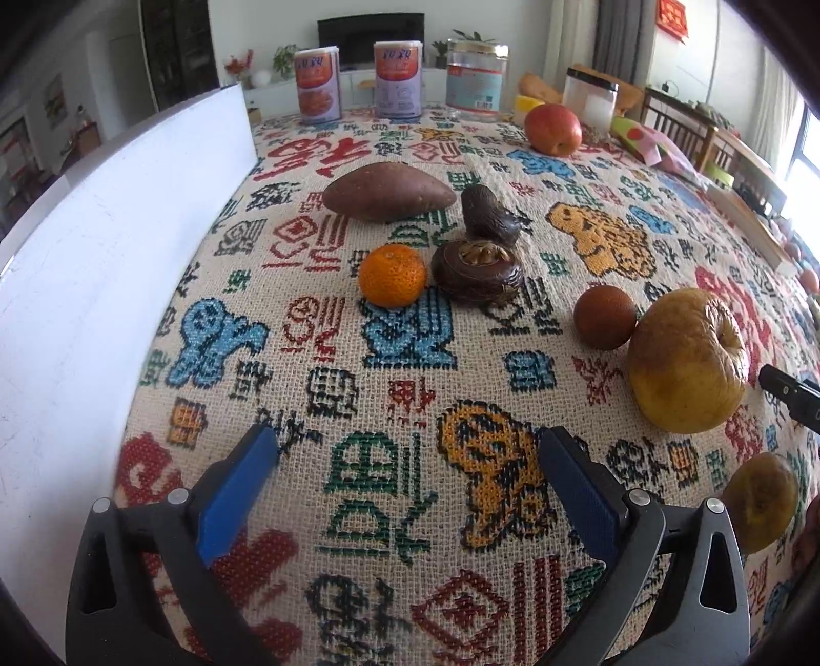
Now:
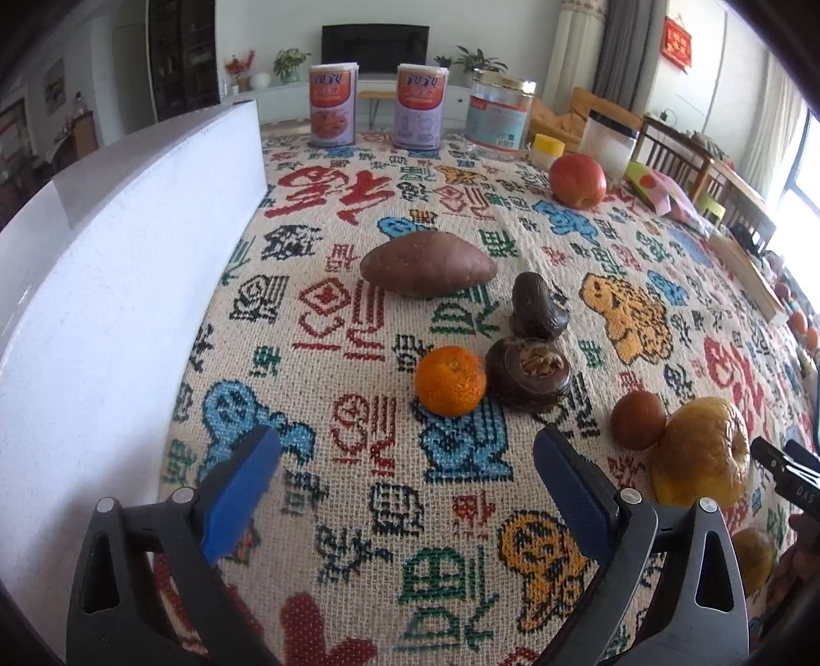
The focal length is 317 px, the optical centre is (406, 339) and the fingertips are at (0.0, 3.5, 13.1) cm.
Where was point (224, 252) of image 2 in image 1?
[214, 208]
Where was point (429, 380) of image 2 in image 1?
[366, 269]
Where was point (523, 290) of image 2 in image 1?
[466, 197]
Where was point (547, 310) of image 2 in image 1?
[491, 211]
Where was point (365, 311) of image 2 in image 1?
[328, 236]
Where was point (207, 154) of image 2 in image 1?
[195, 126]
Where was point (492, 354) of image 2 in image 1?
[437, 254]
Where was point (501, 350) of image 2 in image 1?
[443, 247]
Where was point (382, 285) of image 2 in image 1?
[344, 214]
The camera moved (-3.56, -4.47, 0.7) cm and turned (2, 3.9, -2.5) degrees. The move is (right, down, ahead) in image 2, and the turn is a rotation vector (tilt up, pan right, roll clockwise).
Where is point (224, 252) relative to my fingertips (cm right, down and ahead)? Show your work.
In image 1: (214, 208)
Lens distortion: too large to triangulate
Depth by eye ≈ 19.2 cm
Right of the camera ≈ -12.8 cm
Down from the camera ≈ -6.1 cm
Offset = (right, down, depth) - fingertips = (-12.8, -6.1, 19.2) - (0.0, 3.5, 13.1) = (-12.8, -9.6, 6.1) cm
Is that point where the fingertips would close? no
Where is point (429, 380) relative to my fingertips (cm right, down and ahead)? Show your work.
In image 1: (366, 269)
Lens distortion: small
With the camera's turn undone = (366, 269) rotated by (-2, -3.9, 2.5) degrees = (347, 278)
Disparity in y = 278 - 380 = -102 px
Pixels from centre = 278 - 339 = -61 px
Depth = (focal length × move down - pixels from centre × move ahead) / disparity = (317 × (-4.47) - (-61) × 0.7) / (-102) = (-1416.99 - (-42.7)) / (-102) = -1374.29 / (-102) = 13.5 cm
Right of the camera = (x - centre x) × depth / focal length = (429 - 406) × 13.5 / 317 = 1.0 cm
Down from the camera = (y - centre y) × depth / focal length = (380 - 339) × 13.5 / 317 = 1.7 cm
Offset = (right, down, depth) - fingertips = (1.0, 1.7, 13.5) - (0.0, 3.5, 13.1) = (1.0, -1.8, 0.4) cm
Is that point where the fingertips would close? maybe
